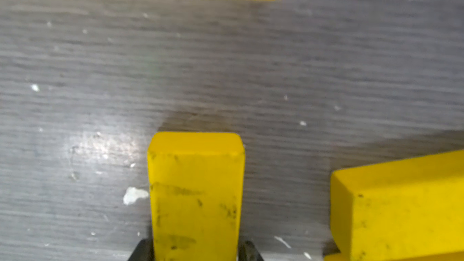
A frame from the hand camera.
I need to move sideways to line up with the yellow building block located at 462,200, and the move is 8 cm right.
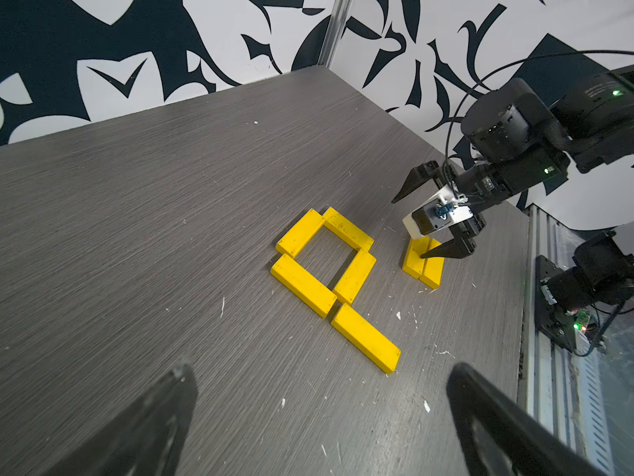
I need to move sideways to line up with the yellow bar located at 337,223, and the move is 4 cm right.
